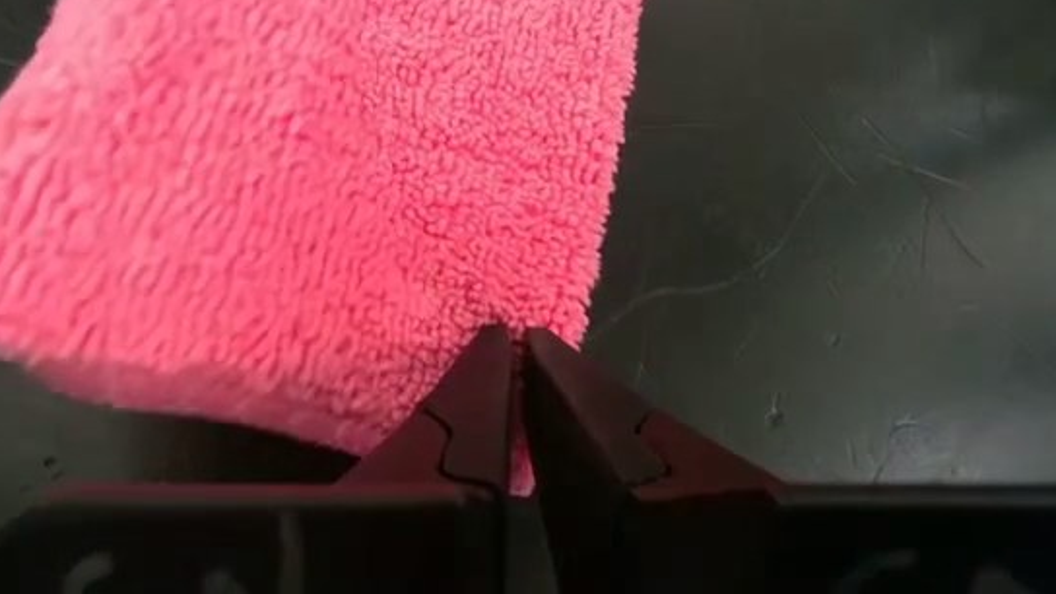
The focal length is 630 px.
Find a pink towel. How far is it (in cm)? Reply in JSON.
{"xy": [280, 179], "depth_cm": 9.8}
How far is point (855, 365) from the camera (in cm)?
13.2
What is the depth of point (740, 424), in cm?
12.2
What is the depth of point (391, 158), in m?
0.10
